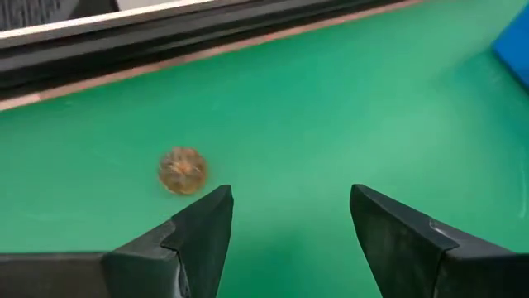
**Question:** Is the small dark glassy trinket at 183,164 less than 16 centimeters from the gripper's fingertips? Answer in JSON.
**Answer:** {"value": true}

